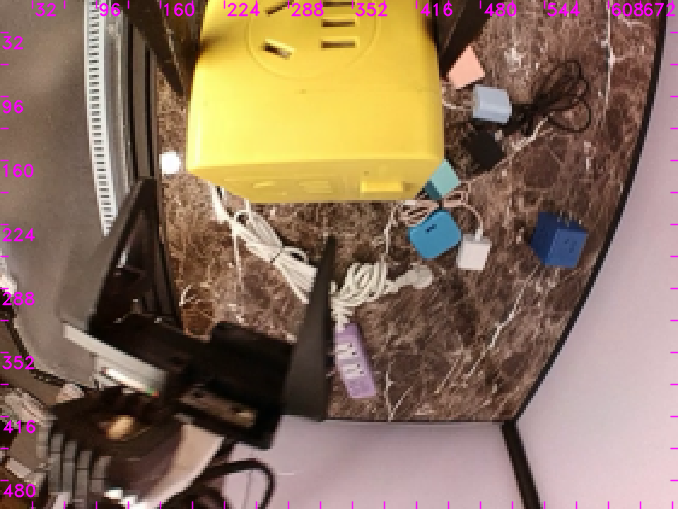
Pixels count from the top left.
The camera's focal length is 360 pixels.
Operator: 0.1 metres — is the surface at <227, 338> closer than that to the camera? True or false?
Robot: False
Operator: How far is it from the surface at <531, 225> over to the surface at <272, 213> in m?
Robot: 0.381 metres
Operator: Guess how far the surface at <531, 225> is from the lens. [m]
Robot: 0.496 metres
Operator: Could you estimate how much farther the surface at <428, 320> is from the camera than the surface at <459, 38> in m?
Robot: 0.514 metres
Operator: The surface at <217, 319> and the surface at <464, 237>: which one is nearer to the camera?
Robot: The surface at <464, 237>
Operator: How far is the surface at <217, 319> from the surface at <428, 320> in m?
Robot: 0.356 metres
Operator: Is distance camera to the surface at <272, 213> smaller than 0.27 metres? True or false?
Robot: False
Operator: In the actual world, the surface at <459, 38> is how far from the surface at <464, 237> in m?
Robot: 0.445 metres
